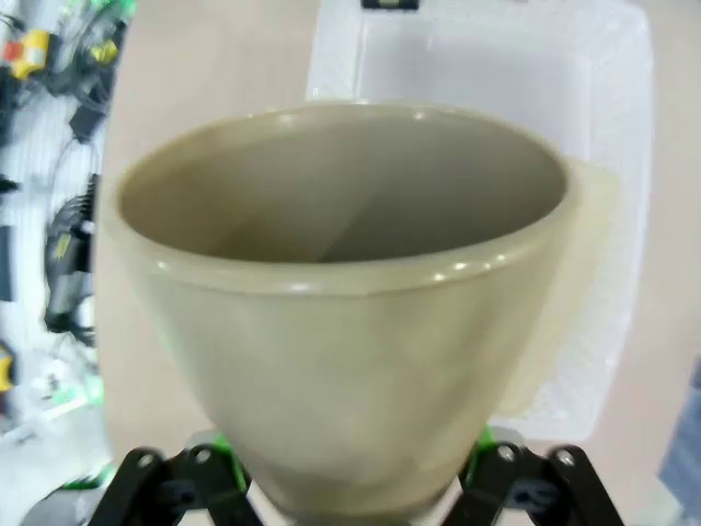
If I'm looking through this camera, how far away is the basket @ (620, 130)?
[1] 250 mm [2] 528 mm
1
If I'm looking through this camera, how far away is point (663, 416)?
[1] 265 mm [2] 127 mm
1
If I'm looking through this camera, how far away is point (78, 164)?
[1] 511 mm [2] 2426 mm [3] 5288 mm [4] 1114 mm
1
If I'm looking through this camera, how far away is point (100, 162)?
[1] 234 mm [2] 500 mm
2
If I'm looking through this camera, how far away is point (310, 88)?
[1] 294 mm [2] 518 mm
1
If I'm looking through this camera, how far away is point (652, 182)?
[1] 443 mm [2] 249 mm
2
